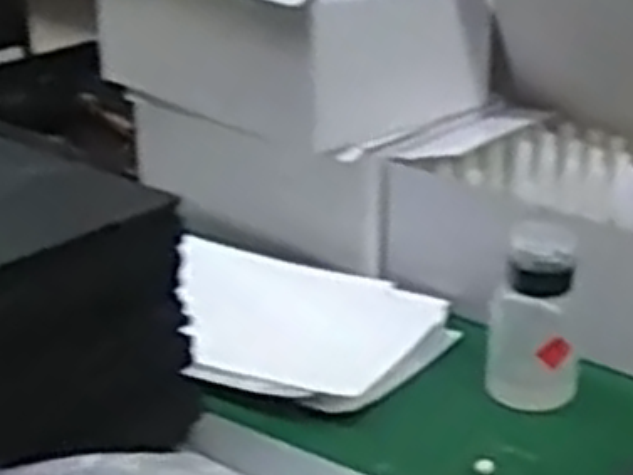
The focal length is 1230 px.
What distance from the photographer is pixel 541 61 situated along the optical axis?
1005 mm

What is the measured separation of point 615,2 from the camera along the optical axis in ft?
3.007

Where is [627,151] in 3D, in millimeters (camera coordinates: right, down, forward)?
(254, -72, 996)

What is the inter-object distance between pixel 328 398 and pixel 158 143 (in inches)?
14.51

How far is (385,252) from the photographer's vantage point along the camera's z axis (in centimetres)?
97.4

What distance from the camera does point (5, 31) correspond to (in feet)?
4.701

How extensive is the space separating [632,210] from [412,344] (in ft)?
0.745

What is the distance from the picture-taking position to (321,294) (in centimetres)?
92.1

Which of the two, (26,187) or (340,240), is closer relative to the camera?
(26,187)

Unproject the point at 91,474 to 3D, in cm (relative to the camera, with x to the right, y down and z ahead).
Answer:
(-10.9, 11.8, 64.0)

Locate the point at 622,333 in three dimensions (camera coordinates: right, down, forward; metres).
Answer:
(0.213, 0.066, 0.844)

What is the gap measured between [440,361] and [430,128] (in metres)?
0.208

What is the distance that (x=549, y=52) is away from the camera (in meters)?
0.993

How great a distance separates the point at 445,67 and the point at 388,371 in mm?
280

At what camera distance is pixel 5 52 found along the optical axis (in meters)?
1.442

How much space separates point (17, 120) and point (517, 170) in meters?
0.591

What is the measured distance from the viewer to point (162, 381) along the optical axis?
803mm

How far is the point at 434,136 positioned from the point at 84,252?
0.380 m

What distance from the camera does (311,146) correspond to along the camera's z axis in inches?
36.25

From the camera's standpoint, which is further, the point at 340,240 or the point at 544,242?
the point at 340,240
